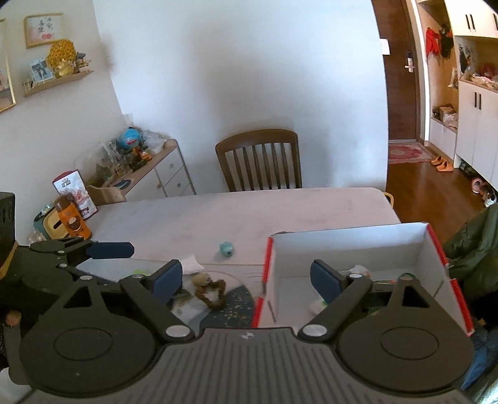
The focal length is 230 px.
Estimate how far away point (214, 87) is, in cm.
117.4
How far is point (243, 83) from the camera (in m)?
1.136
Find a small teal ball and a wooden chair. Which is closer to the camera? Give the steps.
Small teal ball: at (226, 248), depth ≈ 50.9 cm
Wooden chair: at (260, 162), depth ≈ 130.7 cm
Depths: 50.9 < 130.7
Closer: small teal ball
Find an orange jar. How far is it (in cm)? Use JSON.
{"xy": [70, 220], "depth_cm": 64.8}
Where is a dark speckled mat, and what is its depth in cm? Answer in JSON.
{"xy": [230, 310], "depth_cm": 39.3}
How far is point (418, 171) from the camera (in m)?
1.888
